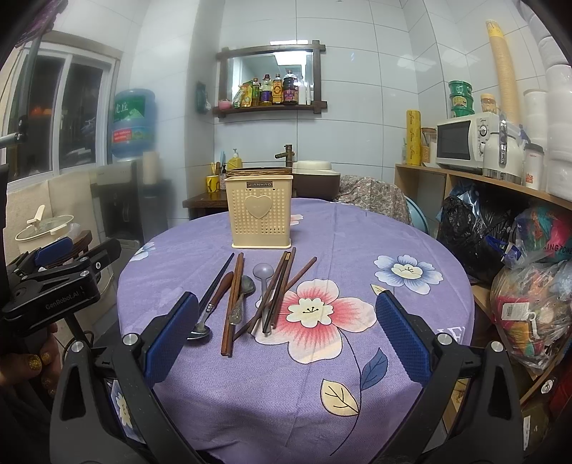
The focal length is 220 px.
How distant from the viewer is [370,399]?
148mm

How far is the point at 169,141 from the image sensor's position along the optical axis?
41.81 inches

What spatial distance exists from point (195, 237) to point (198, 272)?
194 mm

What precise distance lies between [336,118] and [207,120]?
876 millimetres

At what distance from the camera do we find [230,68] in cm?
126.0

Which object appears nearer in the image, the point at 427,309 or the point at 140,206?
the point at 427,309

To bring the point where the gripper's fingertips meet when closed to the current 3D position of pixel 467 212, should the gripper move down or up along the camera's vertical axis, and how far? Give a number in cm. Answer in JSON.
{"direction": "up", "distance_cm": 10.2}

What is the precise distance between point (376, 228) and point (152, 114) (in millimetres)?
1262

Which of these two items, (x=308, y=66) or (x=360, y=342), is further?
(x=308, y=66)

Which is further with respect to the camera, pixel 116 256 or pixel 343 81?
pixel 343 81

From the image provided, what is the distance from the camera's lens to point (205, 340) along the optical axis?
0.23 m

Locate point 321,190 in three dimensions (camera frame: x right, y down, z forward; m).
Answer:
(0.162, -0.187, 1.003)

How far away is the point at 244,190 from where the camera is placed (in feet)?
1.45

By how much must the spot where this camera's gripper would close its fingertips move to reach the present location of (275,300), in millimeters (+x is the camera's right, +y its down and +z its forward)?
(-17, 61, 166)

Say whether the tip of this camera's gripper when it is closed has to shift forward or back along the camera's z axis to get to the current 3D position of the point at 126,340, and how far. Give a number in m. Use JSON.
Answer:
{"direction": "back", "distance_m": 0.070}

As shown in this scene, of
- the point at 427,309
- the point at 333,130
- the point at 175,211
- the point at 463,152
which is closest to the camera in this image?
the point at 427,309

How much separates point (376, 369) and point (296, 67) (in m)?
1.66

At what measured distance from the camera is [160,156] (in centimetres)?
109.2

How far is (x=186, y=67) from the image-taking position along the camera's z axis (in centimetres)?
91.2

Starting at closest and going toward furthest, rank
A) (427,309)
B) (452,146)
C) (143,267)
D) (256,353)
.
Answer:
(256,353) < (427,309) < (143,267) < (452,146)

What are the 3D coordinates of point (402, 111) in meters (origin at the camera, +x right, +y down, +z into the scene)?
(0.825, -0.844, 1.240)

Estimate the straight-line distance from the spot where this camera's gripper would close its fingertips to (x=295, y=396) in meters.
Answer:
0.12

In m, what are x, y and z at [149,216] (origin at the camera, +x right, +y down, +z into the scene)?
(-0.745, -0.076, 1.031)

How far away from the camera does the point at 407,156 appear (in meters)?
1.18

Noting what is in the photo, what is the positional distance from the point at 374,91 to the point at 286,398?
1660 mm

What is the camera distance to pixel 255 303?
30.4cm

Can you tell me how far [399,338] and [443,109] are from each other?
1431 millimetres
